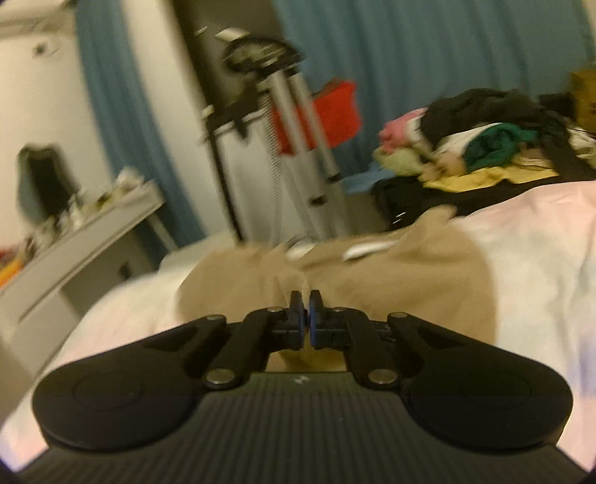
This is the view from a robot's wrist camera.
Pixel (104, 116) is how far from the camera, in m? ~1.397 metres
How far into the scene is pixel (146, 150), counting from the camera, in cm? ~151.9 centimetres
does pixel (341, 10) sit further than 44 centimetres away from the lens Yes
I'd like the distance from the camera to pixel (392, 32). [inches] ~36.7 inches
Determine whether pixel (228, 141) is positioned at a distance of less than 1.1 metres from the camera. No
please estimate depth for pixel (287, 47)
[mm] ~792 millimetres
